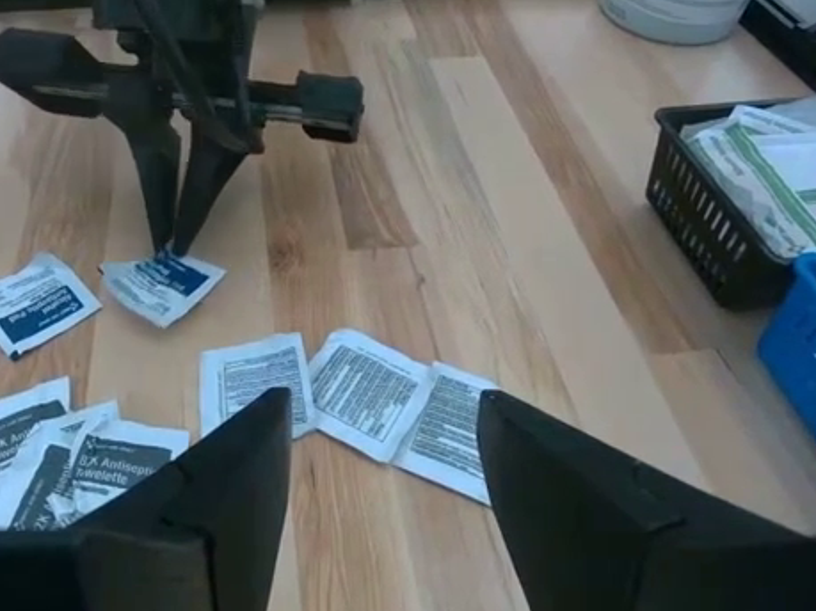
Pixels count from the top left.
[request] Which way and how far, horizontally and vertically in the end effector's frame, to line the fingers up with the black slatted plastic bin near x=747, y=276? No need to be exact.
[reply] right 0.18 m / down 0.02 m
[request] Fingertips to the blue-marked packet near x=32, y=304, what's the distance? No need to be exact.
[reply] roughly 0.24 m
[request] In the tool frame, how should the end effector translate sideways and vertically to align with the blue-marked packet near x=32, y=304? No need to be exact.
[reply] left 0.16 m / down 0.04 m
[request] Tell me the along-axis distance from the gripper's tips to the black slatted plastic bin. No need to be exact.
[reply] roughly 0.16 m
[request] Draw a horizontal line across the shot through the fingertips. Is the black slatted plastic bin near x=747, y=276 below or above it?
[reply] above
